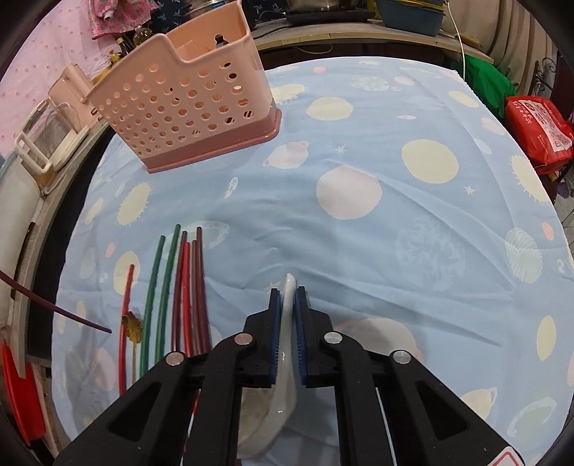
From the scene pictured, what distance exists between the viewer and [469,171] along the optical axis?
13.4 cm

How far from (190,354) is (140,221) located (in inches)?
6.16

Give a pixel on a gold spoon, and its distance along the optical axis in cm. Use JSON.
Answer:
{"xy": [132, 324], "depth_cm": 13.8}

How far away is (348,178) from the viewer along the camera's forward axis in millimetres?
157

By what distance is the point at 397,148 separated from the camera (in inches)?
6.33

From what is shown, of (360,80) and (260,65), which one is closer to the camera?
(260,65)

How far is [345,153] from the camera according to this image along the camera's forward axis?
0.17 m

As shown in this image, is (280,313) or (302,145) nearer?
(280,313)

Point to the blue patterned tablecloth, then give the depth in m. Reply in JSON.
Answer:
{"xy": [395, 222], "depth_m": 0.133}

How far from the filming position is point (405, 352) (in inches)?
2.63

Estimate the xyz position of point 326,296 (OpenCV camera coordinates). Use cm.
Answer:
(2.2, 3.2, 12.4)

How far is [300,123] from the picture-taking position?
0.20 metres

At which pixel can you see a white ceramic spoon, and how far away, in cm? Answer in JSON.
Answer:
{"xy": [287, 298], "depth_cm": 12.1}

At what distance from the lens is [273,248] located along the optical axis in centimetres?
14.6

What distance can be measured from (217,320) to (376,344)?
0.10 metres

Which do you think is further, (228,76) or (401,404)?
(228,76)

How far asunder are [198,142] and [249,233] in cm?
12.5

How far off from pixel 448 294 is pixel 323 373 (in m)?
0.09

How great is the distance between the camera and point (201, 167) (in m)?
0.21

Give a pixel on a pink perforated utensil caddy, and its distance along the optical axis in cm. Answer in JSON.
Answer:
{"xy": [187, 104], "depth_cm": 15.8}

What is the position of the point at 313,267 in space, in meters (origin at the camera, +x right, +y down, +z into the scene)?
(0.015, 0.016, 0.134)
